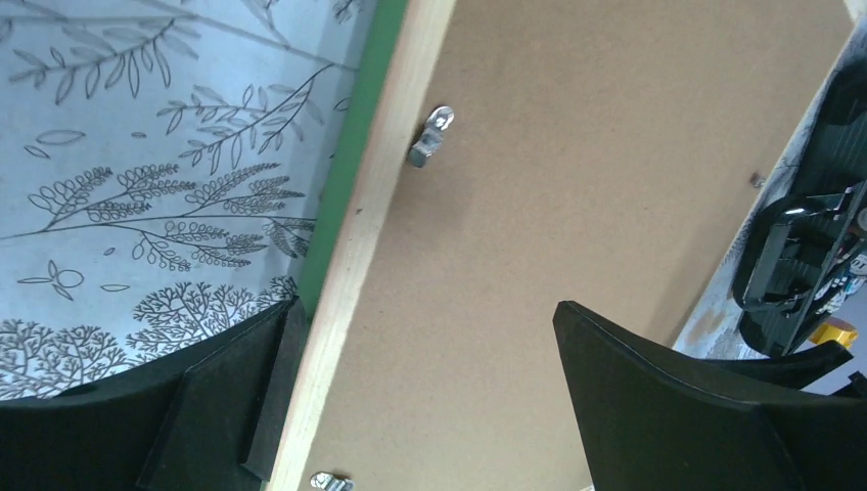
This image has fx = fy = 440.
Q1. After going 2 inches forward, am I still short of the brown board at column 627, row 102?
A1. yes

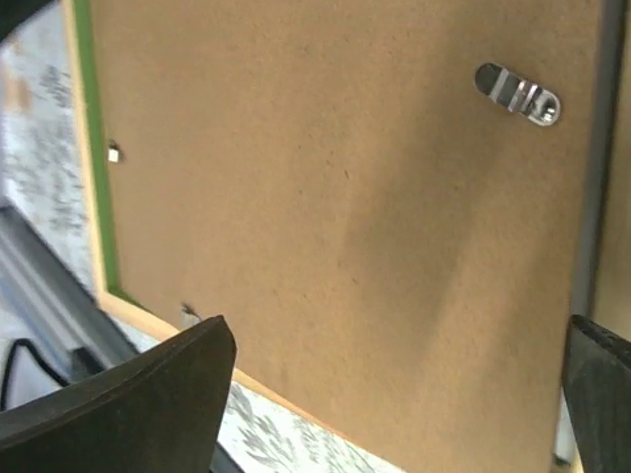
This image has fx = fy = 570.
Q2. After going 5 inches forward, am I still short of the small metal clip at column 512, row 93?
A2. no

